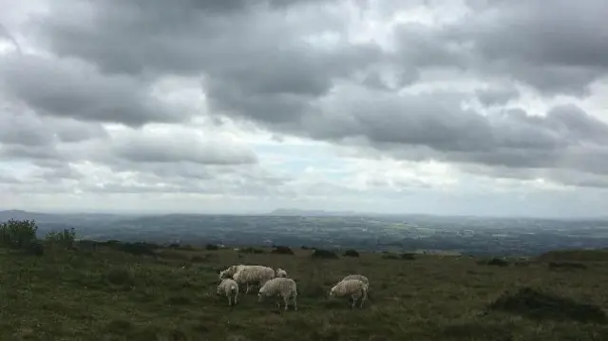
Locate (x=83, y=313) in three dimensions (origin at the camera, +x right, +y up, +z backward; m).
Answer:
(-7.94, -5.15, -18.23)

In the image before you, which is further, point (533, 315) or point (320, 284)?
point (320, 284)

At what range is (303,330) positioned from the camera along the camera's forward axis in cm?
1770

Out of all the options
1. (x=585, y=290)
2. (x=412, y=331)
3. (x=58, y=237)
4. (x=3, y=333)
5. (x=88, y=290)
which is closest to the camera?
(x=3, y=333)

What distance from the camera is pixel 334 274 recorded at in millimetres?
34375

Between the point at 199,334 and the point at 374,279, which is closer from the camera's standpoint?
the point at 199,334

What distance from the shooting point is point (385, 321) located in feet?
62.9

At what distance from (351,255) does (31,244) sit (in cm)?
2916

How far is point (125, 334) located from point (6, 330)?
3470 millimetres

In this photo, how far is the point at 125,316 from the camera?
18469mm

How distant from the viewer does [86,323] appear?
56.0 ft

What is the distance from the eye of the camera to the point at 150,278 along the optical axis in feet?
87.9

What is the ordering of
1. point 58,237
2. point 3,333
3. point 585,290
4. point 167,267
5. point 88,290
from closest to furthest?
1. point 3,333
2. point 88,290
3. point 585,290
4. point 167,267
5. point 58,237

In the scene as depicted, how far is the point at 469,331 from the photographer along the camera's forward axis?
17719 mm

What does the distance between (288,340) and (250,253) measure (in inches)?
1387

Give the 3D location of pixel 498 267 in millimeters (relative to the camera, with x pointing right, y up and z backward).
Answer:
(16737, -8348, -43719)

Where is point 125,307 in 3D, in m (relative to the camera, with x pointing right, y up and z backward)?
(-7.21, -5.54, -20.55)

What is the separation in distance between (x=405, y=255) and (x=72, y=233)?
105 feet

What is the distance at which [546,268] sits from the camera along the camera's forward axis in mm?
42344

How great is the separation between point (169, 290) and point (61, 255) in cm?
1184

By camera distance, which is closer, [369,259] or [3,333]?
[3,333]

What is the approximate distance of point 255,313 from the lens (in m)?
20.9

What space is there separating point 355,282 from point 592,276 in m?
22.0
